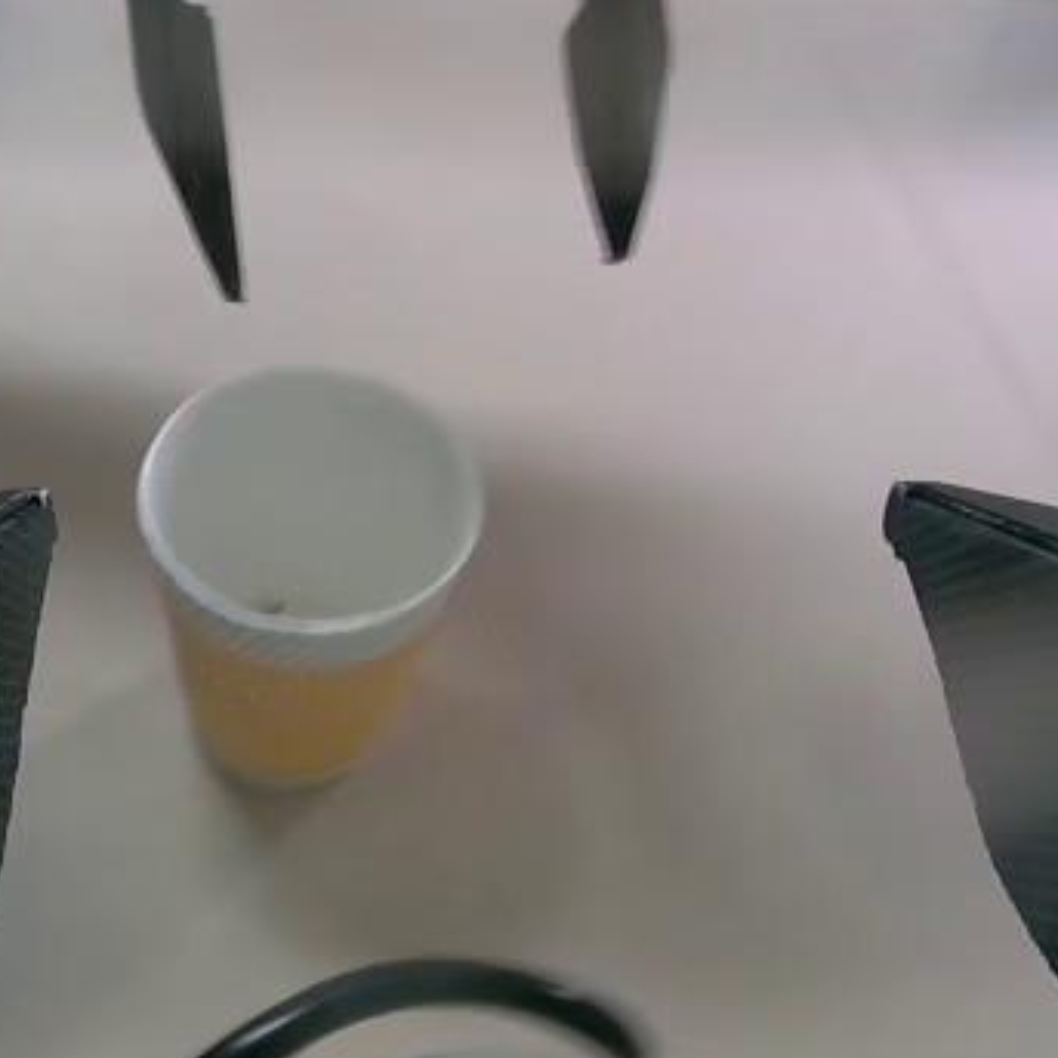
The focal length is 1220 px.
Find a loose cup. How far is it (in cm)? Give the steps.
Location: (303, 566)
Edge pixels: (275, 371), (372, 744)
Apparent size = sqrt((372 - 275)^2 + (744 - 371)^2) = 385 px
True size ≈ 9.5 cm
Distance from the camera = focal length * true size / apparent size = 1220 * 9.5 / 385 = 30.1 cm
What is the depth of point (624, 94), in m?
0.223
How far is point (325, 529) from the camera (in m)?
0.304
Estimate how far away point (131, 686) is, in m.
0.316
